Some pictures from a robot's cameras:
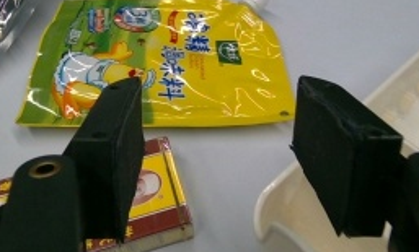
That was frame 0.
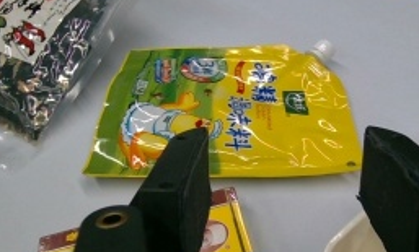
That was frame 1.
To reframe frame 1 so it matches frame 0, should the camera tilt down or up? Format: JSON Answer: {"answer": "down"}
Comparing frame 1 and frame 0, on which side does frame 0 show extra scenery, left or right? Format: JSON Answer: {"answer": "right"}
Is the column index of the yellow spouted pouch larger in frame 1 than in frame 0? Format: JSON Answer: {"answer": "yes"}
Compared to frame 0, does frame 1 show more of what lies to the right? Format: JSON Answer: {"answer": "no"}
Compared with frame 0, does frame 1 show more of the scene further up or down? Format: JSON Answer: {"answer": "up"}
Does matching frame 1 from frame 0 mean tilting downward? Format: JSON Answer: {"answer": "no"}
